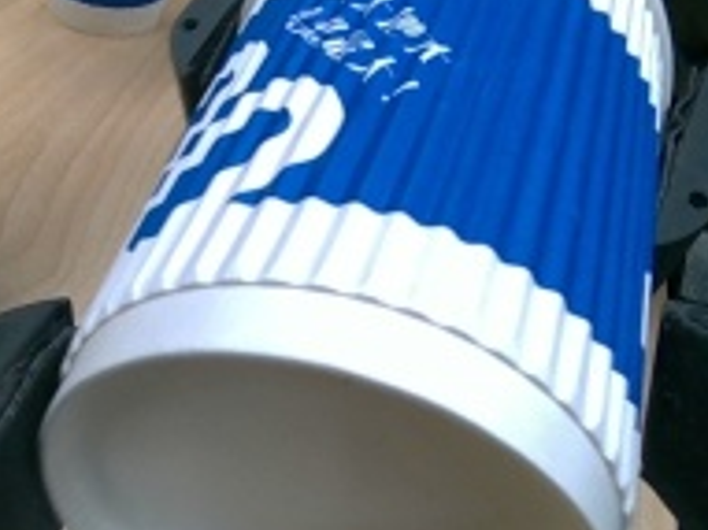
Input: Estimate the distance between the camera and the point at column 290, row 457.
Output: ~0.066 m.
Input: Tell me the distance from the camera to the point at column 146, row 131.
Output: ~0.343 m.
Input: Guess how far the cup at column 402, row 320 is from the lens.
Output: ~0.059 m.
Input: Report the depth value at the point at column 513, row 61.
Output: ~0.083 m.
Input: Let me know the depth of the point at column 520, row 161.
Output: ~0.074 m.
